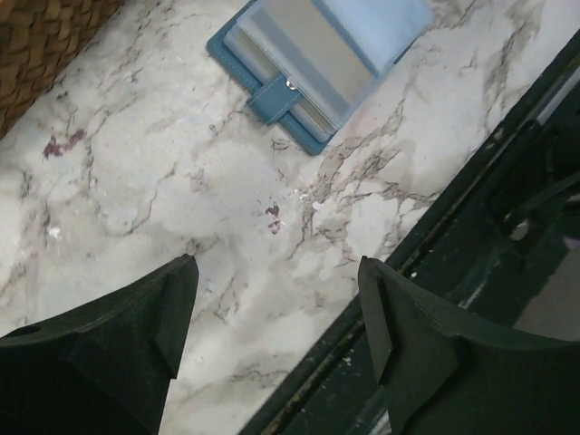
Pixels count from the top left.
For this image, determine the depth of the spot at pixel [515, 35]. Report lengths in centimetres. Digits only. 33.0
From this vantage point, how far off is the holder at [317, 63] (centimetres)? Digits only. 23.7
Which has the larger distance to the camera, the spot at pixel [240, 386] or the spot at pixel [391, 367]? spot at pixel [240, 386]
